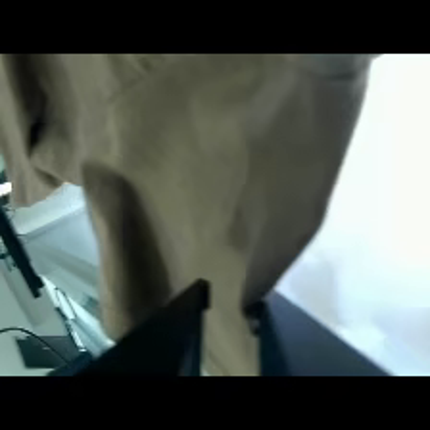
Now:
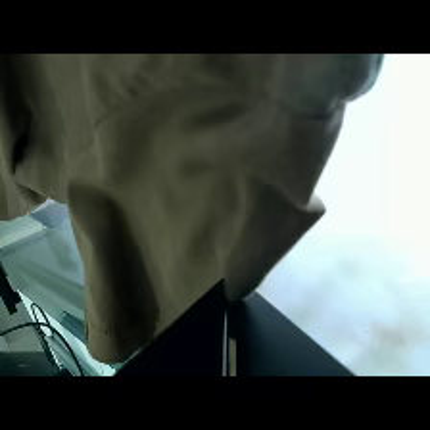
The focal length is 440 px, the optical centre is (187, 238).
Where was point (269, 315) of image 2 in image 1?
on the gripper
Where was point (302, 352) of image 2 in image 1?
on the gripper
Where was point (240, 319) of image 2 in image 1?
on the gripper
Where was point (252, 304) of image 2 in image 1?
on the gripper
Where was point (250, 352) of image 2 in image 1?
on the gripper
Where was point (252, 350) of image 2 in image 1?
on the gripper
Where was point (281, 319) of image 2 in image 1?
on the gripper
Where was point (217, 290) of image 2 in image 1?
on the gripper
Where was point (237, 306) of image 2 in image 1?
on the gripper
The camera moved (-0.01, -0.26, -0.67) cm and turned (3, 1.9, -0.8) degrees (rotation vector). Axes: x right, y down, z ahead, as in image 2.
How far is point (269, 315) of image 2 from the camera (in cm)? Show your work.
In image 1: it moves with the camera, so can't triangulate
Estimated depth ≈ 13.0 cm
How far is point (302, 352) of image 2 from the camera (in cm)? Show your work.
In image 1: it moves with the camera, so can't triangulate
Estimated depth ≈ 10.8 cm
